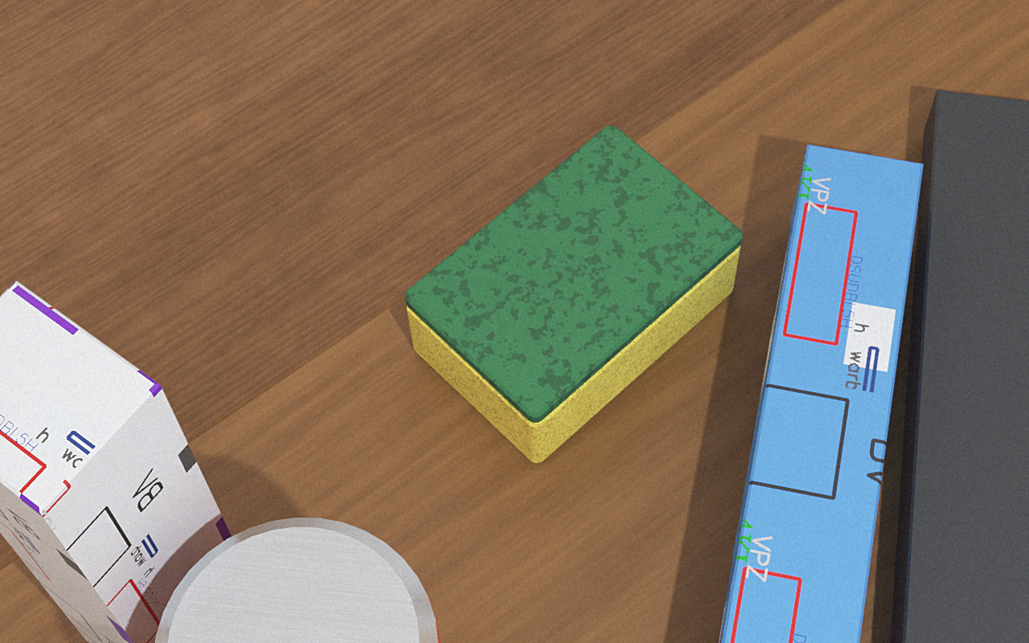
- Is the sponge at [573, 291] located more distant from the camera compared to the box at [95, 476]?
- yes
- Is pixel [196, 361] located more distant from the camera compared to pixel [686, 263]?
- yes
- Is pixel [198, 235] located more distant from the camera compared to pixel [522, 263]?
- yes
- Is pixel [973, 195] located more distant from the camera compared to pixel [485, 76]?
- no
